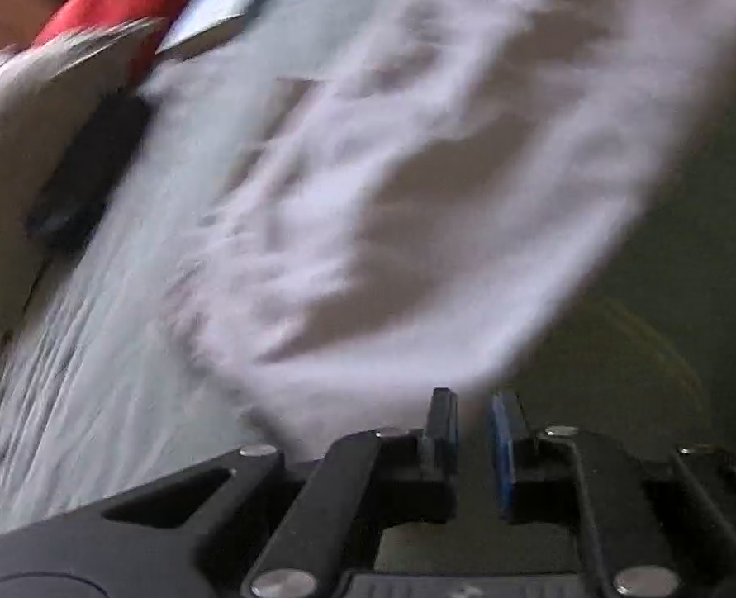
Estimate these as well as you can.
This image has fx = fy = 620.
(1) how far behind the spot at pixel x=336, y=220, depth-wise, is the spot at pixel x=117, y=234?
Solution: The gap is 9.6 inches.
(2) Has the spot at pixel x=585, y=106 got more than 5 inches of space between it and the camera? (yes/no)
Solution: yes
(3) Would you say the spot at pixel x=250, y=421 is behind the spot at pixel x=116, y=544, depth-wise, from the camera's view? (yes/no)
Solution: yes
